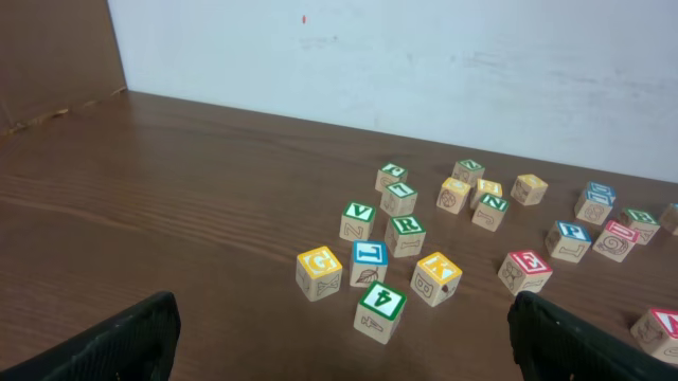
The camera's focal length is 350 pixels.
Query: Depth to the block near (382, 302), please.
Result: 269 mm.
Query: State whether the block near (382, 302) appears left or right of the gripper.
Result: Right.
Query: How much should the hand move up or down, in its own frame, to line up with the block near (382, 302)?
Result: Down: 124 mm.
